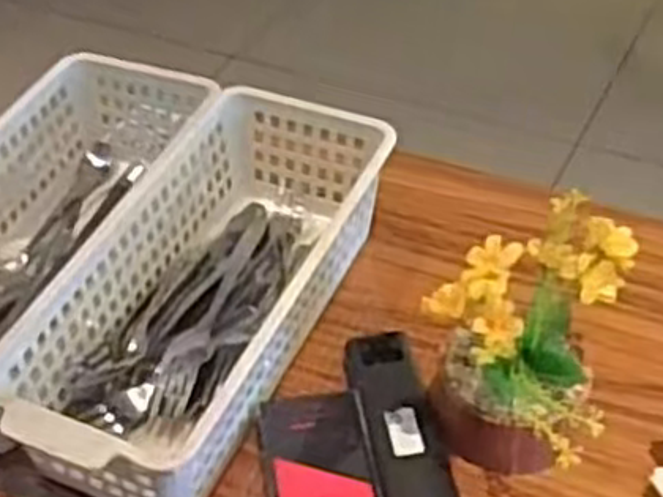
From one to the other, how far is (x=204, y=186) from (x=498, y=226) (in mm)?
208

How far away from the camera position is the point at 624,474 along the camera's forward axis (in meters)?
0.58

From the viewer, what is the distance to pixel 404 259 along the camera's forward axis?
28.10 inches

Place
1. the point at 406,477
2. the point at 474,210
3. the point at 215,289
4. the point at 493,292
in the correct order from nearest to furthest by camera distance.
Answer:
the point at 493,292 → the point at 406,477 → the point at 215,289 → the point at 474,210

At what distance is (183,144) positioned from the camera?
26.22 inches

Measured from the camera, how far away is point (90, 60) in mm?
731

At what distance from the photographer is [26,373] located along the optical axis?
56.0 cm

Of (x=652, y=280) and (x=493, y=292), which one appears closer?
(x=493, y=292)

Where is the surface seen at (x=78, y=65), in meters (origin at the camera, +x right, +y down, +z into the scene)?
(-0.177, -0.128, 0.734)

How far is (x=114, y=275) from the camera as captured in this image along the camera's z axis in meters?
0.62

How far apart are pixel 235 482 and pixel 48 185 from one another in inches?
10.62

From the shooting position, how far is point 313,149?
2.302ft

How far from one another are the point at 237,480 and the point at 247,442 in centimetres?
2.2

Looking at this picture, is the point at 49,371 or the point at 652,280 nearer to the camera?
the point at 49,371

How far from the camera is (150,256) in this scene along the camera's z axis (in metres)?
0.65

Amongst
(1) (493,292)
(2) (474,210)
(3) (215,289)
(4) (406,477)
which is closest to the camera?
(1) (493,292)

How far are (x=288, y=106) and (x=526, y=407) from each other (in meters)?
0.26

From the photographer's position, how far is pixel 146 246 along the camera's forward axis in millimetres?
644

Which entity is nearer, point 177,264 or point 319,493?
point 319,493

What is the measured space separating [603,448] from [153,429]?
0.25 m

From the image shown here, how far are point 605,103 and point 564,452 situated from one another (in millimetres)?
1202

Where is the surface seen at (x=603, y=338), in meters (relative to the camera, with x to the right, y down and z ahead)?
(0.164, 0.054, 0.648)

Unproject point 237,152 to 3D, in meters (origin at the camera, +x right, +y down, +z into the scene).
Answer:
(-0.064, -0.065, 0.715)
